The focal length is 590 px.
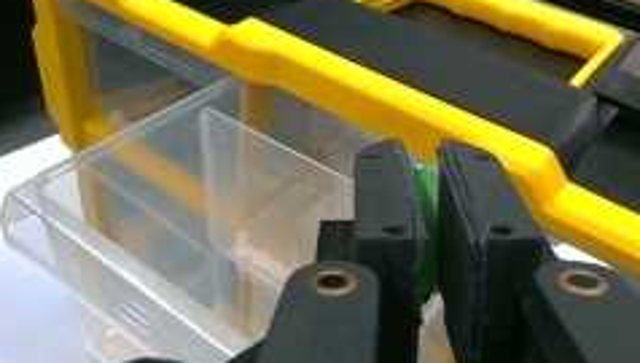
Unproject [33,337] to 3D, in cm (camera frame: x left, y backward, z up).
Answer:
(22.0, -47.6, -12.0)

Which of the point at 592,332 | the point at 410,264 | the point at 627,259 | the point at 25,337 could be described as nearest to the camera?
the point at 592,332

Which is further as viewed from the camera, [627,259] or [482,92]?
[482,92]

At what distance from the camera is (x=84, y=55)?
31.3 cm

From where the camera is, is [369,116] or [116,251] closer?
[116,251]

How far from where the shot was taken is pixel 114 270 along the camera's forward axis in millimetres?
154

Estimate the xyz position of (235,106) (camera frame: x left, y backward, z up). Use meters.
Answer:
(0.033, -0.235, 0.030)

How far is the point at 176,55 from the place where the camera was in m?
0.247

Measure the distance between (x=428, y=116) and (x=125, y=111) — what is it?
0.192m

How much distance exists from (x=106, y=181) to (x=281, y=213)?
6.2cm

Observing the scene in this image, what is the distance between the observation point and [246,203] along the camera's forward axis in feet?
0.764

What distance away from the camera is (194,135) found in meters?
0.223

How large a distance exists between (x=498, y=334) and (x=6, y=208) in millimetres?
145

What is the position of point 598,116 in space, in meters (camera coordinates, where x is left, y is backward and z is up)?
(-0.099, -0.198, 0.023)

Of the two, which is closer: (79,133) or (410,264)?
(410,264)

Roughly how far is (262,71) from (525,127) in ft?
0.319

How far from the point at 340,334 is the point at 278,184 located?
15.3 centimetres

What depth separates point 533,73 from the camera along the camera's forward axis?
0.213 m

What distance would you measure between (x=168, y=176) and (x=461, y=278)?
0.157 m

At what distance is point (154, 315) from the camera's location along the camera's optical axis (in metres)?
0.148

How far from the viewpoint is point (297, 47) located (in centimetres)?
21.3

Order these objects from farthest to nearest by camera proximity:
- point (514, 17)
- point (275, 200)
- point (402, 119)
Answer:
point (514, 17) > point (275, 200) > point (402, 119)

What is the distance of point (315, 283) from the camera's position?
0.073 metres
